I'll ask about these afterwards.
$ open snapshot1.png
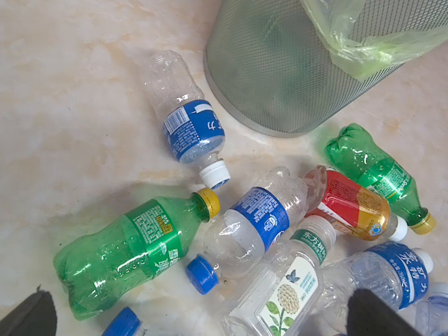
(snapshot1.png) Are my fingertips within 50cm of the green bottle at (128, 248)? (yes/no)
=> Yes
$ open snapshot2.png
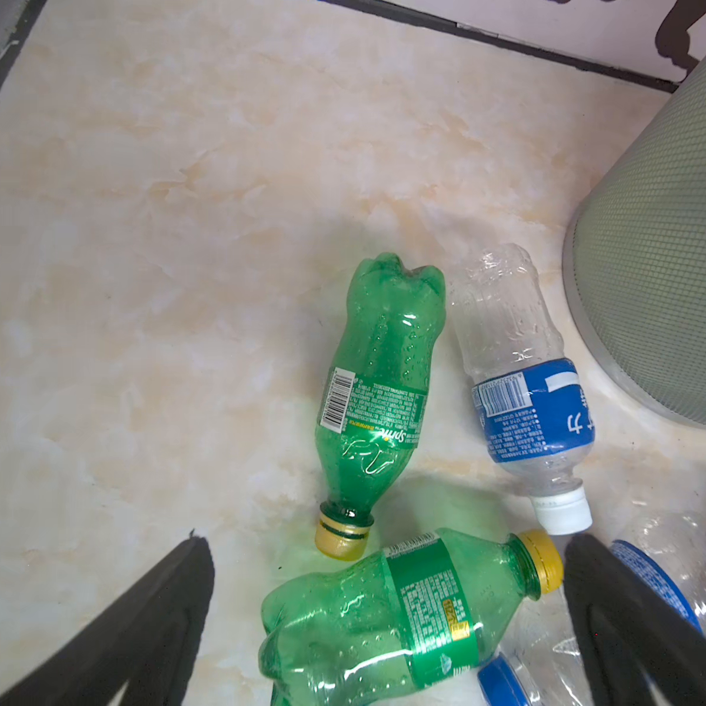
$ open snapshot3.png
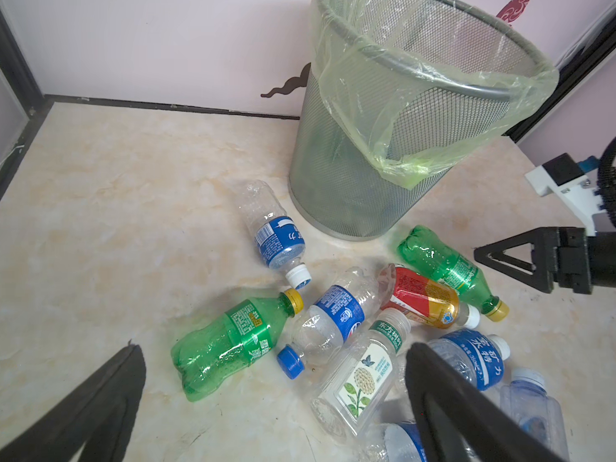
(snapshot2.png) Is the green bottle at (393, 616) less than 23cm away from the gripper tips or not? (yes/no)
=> Yes
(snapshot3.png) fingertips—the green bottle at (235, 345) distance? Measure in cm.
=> 22.5
